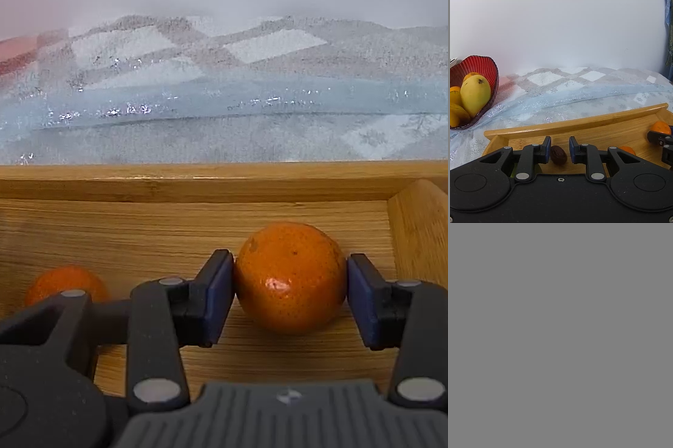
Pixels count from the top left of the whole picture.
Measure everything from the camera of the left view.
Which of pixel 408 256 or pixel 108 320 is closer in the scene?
pixel 108 320

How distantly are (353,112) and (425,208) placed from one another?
4.55 inches

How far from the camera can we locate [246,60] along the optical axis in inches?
13.99

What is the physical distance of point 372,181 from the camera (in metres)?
0.199

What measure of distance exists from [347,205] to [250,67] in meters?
0.180

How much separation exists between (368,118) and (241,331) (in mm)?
168

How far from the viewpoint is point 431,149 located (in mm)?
243

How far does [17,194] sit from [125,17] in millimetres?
313

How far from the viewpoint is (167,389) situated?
0.065 m

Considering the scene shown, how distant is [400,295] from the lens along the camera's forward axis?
0.327 feet

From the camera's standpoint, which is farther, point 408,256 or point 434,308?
point 408,256

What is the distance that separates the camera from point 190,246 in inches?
8.14

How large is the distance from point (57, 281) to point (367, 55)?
0.301 metres

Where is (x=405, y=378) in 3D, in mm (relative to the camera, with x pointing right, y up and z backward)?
(27, -25, -63)

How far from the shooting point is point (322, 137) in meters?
0.263

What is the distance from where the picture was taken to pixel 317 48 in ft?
1.190

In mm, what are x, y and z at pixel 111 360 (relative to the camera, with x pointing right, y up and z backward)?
(-43, -51, -159)

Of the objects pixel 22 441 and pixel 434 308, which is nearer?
pixel 22 441

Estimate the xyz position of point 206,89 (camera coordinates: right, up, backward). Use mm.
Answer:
(-13, 92, -302)

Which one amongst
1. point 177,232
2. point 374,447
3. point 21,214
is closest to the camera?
point 374,447

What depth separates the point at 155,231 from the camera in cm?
21.6

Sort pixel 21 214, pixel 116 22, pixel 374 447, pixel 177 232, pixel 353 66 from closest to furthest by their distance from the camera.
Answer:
pixel 374 447 < pixel 177 232 < pixel 21 214 < pixel 353 66 < pixel 116 22

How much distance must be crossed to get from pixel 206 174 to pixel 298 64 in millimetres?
175
